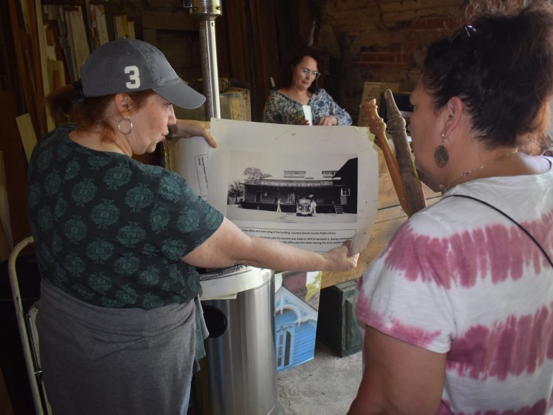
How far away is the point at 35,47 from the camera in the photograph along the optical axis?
120 inches

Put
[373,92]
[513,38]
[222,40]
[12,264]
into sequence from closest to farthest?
[513,38] < [12,264] < [373,92] < [222,40]

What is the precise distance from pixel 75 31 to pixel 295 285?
105 inches

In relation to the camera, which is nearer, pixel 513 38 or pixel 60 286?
pixel 513 38

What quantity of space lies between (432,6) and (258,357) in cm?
286

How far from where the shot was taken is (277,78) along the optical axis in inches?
167

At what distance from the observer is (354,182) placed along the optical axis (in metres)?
1.27

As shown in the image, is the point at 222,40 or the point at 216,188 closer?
the point at 216,188

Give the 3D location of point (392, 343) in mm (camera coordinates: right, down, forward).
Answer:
(176, 207, 686)

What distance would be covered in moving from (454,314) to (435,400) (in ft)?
0.48

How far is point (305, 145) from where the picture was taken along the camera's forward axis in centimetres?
127

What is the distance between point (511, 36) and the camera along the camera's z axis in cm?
73

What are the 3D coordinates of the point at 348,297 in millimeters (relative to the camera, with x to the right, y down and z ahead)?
(387, 484, 2416)

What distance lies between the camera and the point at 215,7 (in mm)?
1387

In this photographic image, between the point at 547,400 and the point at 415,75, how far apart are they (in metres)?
3.17

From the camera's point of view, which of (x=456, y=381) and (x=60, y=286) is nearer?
(x=456, y=381)

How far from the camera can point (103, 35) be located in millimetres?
3562

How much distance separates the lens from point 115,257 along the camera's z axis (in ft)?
3.25

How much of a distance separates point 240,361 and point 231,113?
3.85 ft

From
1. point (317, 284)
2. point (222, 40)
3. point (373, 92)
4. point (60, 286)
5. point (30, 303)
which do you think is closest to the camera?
point (60, 286)

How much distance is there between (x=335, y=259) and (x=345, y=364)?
1406 mm

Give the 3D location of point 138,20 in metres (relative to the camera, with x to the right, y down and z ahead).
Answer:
(-1.33, -1.79, 4.33)

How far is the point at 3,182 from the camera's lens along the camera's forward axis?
10.1ft
